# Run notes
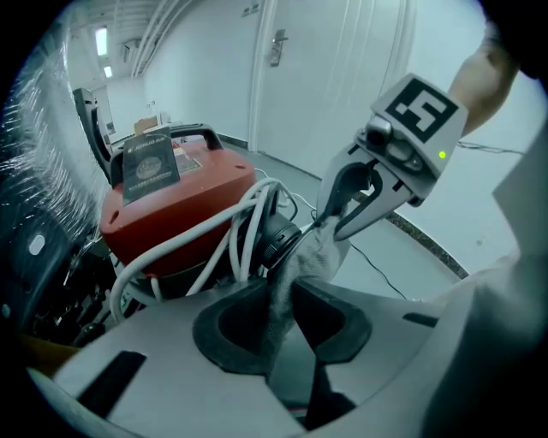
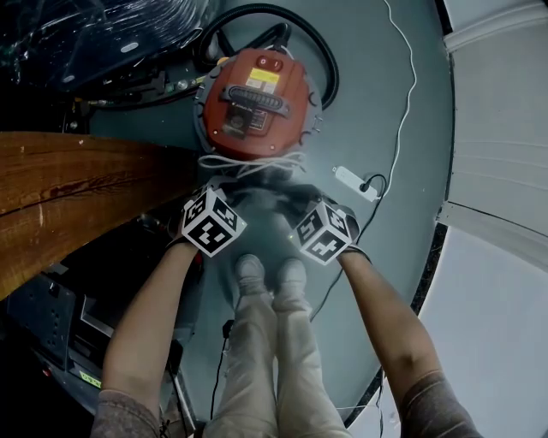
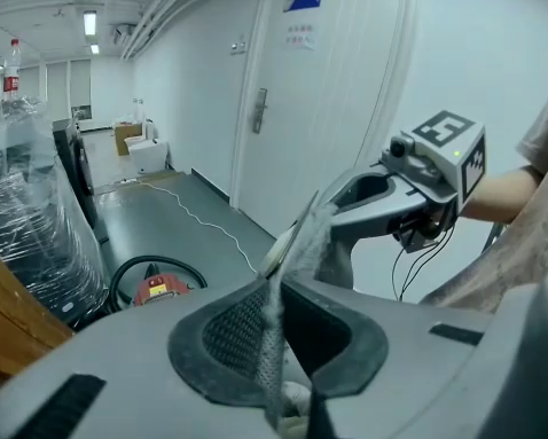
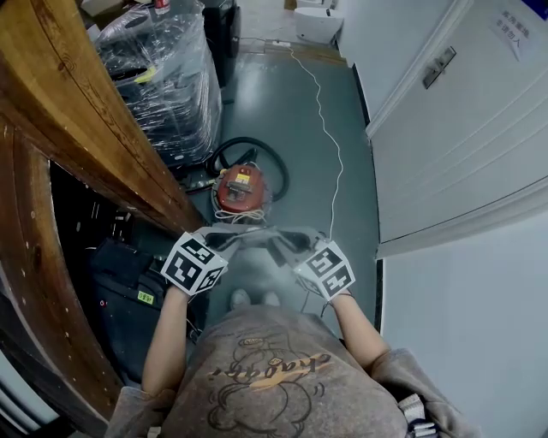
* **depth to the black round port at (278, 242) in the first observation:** 12.0 cm
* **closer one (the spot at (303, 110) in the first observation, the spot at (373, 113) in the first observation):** the spot at (373, 113) in the first observation
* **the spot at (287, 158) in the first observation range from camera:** 112.7 cm
